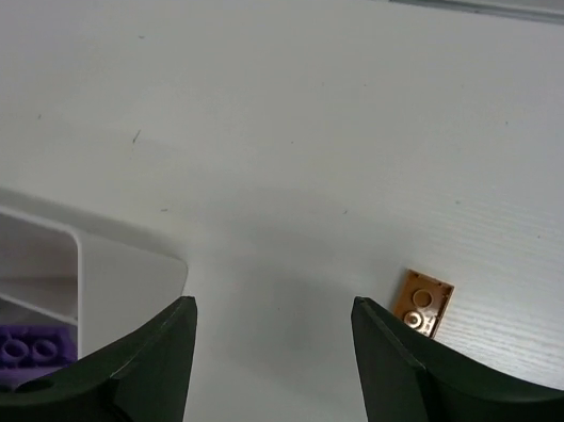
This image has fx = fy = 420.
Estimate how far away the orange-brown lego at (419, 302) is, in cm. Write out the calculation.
Real span ≈ 3.2 cm
Edge pixels: (399, 295), (444, 312)
Span in the image = √((444 - 399)² + (312 - 295)²) = 48 px
Distance = focal length · real span / span in the image = 420 · 3.2 / 48 = 28.0 cm
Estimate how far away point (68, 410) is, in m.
0.06
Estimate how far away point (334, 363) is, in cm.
30.4
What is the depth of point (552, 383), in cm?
27.1
